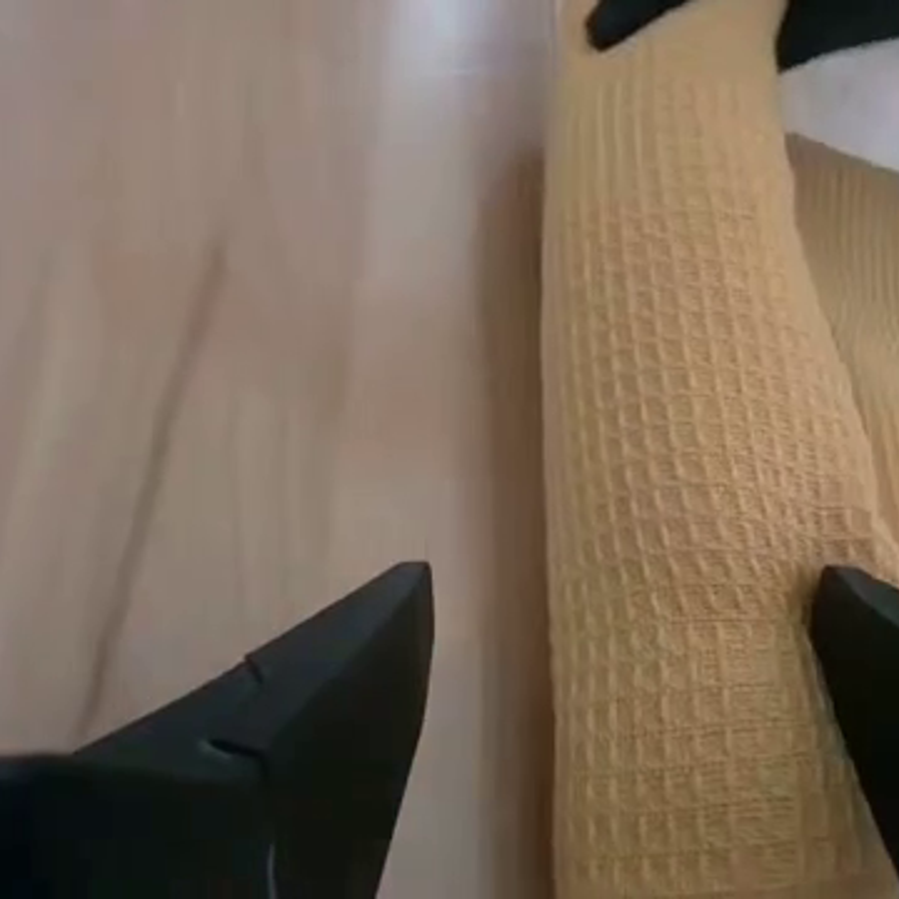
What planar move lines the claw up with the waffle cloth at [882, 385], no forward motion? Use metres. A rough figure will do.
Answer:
0.07 to the right, then 0.00 up
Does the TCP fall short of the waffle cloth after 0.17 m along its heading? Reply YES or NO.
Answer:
NO.
